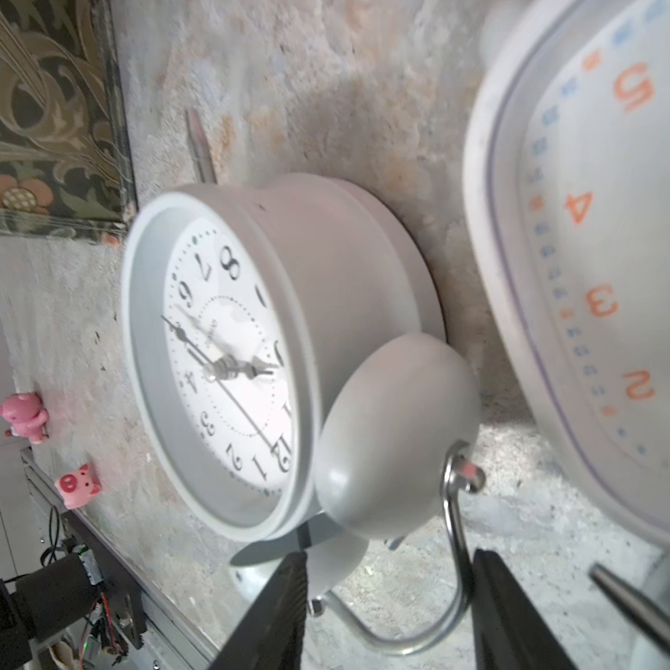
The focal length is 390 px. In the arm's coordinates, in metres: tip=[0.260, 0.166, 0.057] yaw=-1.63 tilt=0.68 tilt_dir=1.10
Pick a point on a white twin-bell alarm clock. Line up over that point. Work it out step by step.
White twin-bell alarm clock: at (225, 362)
Where the gripper would land: (476, 479)
Gap right in the image ~ -0.070 m
Gap up in the image ~ 0.036 m
Image right, in the arm's axes = (cos(yaw), sin(yaw)) = (cos(-1.63), sin(-1.63)) = (-0.059, -0.998)
Image up, in the arm's axes = (-sin(yaw), cos(yaw)) = (0.998, -0.059)
Move = gap right * image right + gap up * image up = -0.070 * (-0.059, -0.998) + 0.036 * (0.998, -0.059) = (0.040, 0.068) m
New position = tip + move = (0.260, 0.166) + (0.040, 0.068) = (0.300, 0.234) m
Length of the move = sqrt(0.040**2 + 0.068**2) = 0.079 m
Lined up before moving (within 0.02 m)? 0.079 >= 0.02, so no
